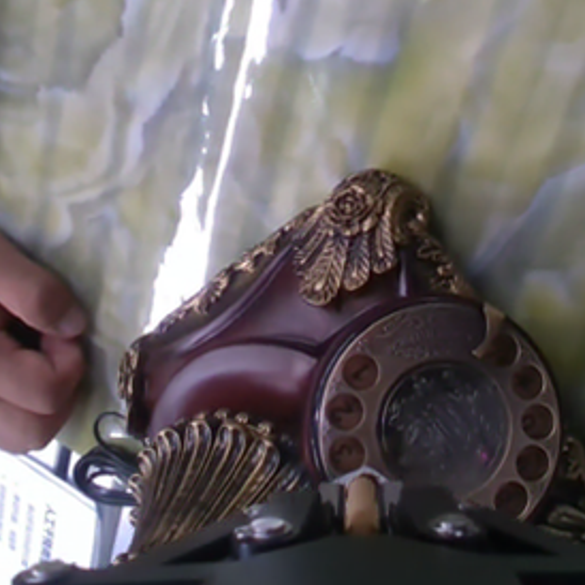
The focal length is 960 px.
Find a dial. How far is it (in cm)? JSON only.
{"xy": [440, 421], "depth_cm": 31.3}
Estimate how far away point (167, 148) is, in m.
0.44
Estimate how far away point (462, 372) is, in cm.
31.5
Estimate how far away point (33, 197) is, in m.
0.49
